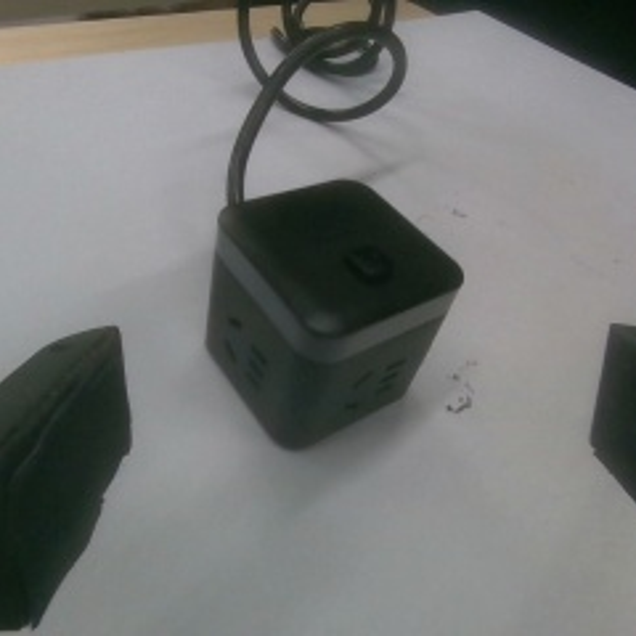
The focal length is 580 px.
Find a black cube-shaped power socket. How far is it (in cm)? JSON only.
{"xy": [335, 282], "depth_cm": 15.9}
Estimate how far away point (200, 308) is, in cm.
22.2
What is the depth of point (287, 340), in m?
0.157
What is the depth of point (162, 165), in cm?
28.4
